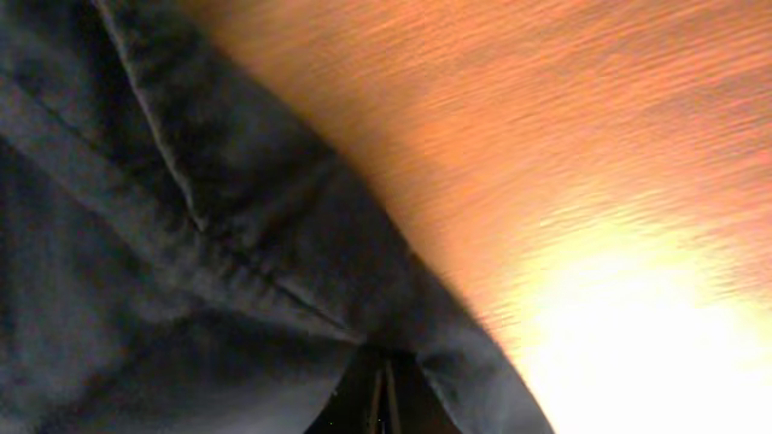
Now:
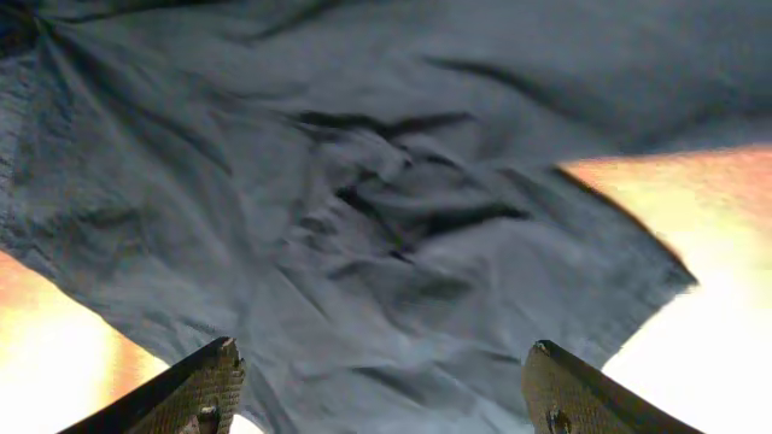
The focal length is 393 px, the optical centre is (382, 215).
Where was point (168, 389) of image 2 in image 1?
on the gripper
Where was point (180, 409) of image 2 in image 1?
on the gripper
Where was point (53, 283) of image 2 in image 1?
out of view
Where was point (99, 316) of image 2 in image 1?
out of view
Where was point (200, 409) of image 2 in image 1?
on the gripper
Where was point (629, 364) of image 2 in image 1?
out of view
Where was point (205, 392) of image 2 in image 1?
on the gripper
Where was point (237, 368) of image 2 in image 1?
on the gripper
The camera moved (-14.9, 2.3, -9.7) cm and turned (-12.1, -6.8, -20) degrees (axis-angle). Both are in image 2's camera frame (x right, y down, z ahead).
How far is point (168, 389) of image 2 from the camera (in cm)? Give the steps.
Same point in image 1: it moves with the camera, so can't triangulate
Estimated depth ~ 6.6 cm
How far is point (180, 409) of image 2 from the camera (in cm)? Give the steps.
Same point in image 1: it moves with the camera, so can't triangulate
Estimated depth ~ 6.8 cm
